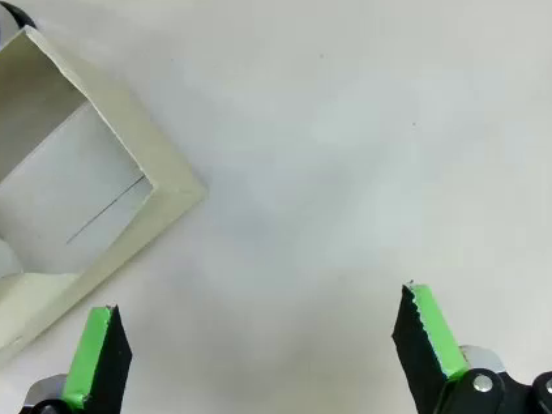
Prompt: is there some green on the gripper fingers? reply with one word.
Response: yes

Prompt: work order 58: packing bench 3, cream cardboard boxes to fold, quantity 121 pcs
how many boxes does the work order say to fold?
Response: 121 pcs

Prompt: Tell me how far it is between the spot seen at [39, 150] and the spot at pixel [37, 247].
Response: 5.5 centimetres

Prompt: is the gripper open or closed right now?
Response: the gripper is open, with its two fingers spread wide apart.

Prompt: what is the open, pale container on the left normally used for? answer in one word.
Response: storage

